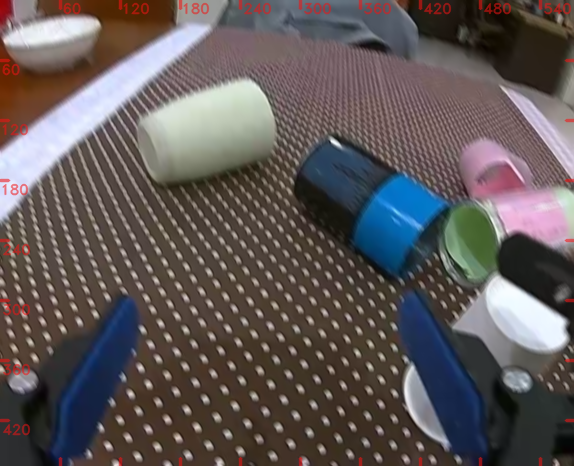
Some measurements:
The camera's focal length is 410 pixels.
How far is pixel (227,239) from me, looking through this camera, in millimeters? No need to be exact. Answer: 302 millimetres
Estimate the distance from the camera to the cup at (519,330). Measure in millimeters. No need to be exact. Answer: 160 millimetres
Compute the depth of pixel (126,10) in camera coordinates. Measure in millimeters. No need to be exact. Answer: 843 millimetres
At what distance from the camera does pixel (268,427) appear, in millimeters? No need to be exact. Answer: 198 millimetres
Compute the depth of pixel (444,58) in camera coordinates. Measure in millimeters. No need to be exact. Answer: 3439 millimetres
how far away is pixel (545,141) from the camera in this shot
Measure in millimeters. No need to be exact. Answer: 547 millimetres
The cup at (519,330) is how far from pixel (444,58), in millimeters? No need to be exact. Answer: 3942 millimetres
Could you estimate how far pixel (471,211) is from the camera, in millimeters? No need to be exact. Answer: 283 millimetres
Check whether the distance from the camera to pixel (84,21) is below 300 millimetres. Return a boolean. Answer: False
